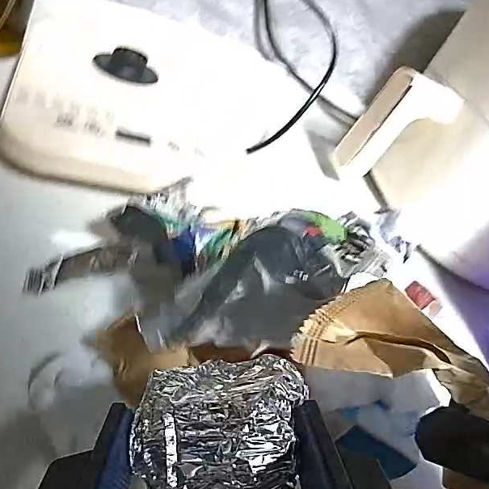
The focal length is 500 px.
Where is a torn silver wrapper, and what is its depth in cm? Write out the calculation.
Position in the image: (213, 460)
Edge pixels: (132, 435), (294, 456)
Apparent span = sqrt((294 - 132)^2 + (456 - 435)^2) = 163 px
Real span: about 3.7 cm
Depth = focal length * real span / apparent span = 500 * 3.7 / 163 = 11.3 cm
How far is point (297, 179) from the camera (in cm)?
42.1
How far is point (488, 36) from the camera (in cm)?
34.8
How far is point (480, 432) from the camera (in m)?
0.127
